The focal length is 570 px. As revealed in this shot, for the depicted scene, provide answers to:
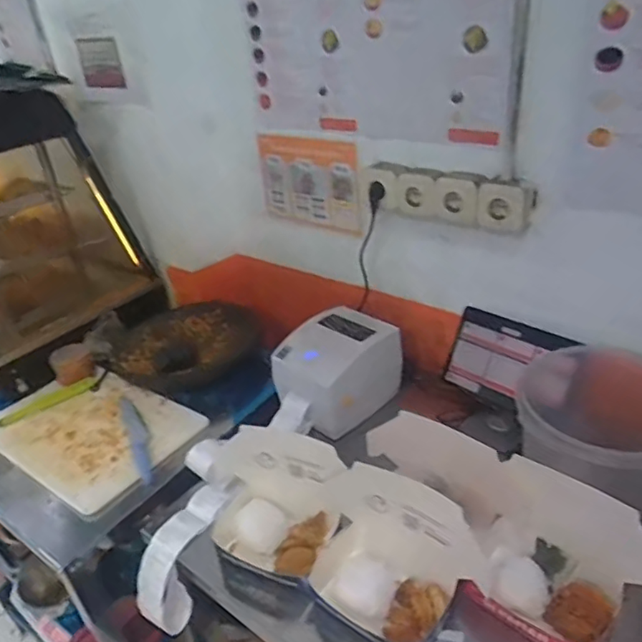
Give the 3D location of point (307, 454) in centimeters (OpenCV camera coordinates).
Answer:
(-2.0, 20.5, 87.5)

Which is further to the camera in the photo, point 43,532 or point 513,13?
point 43,532

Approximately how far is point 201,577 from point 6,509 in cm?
42.7

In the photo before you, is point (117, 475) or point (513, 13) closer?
point (513, 13)

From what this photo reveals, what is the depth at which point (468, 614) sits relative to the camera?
80.6 centimetres

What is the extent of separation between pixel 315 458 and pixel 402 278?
19.16 inches

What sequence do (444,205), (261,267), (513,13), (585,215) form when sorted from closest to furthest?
(513,13), (585,215), (444,205), (261,267)

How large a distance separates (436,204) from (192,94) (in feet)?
2.168

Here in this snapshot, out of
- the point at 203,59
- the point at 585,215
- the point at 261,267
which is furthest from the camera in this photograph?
the point at 261,267

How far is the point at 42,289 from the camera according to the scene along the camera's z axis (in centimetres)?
134.2

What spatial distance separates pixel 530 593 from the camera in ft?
2.437

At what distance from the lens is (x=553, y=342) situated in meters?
0.991

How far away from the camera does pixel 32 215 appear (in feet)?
4.322

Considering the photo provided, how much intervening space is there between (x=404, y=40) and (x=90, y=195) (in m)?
0.805

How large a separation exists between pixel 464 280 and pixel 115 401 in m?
0.801

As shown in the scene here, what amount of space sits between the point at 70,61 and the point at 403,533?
4.415 feet

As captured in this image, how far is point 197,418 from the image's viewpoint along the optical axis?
1.210 metres

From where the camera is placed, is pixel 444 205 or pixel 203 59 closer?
pixel 444 205

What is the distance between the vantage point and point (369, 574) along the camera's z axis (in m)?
0.817

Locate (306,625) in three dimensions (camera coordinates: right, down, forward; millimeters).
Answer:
(-22, 446, 837)

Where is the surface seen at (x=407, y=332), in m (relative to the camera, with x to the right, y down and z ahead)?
(0.188, 0.026, 1.242)

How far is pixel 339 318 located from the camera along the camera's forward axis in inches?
45.92

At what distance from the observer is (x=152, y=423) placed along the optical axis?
1196 mm
